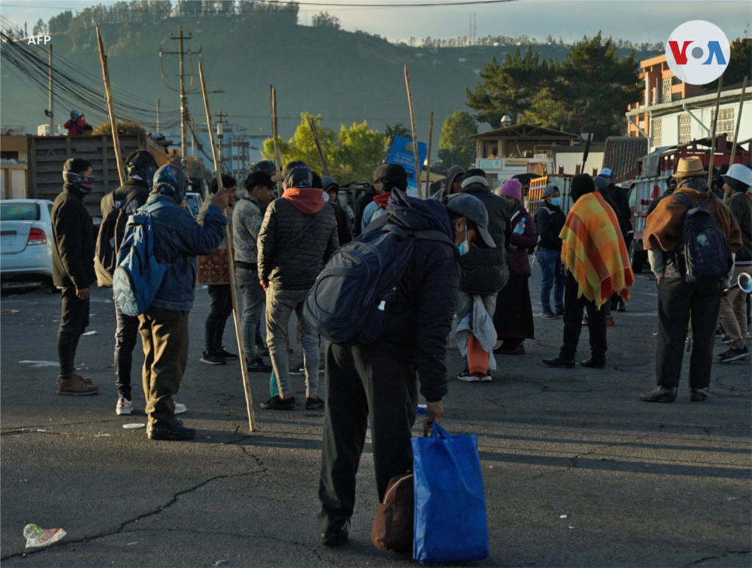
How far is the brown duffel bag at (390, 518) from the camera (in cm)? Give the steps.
Edges: (397, 475), (395, 552)
Real size ≈ 33.2 cm
Size in the image = √((397 - 395)² + (552 - 475)²) = 77 px
Focal length ≈ 940 px
Distance from the camera = focal length × real size / size in the image = 940 × 33.2 / 77 = 405.3 cm
